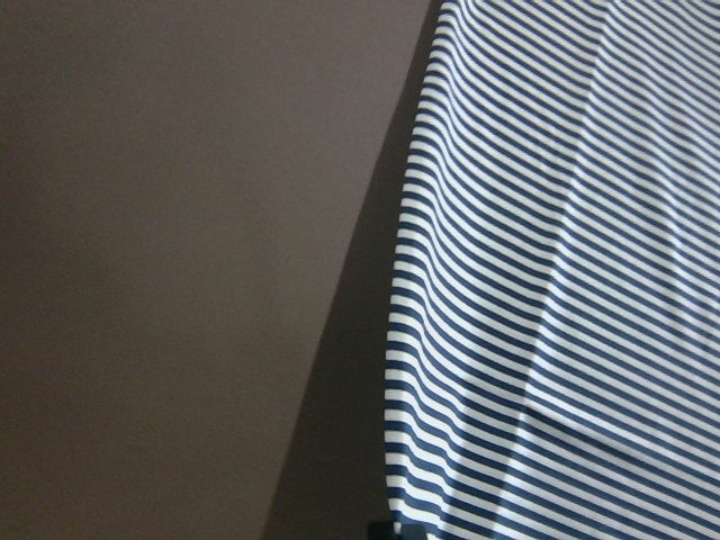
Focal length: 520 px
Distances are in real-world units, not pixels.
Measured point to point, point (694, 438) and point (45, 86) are 31.8 cm apart.
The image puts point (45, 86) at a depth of 18.6 cm.
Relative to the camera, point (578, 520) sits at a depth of 22.3 cm.
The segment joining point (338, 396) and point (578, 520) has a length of 12.0 cm.
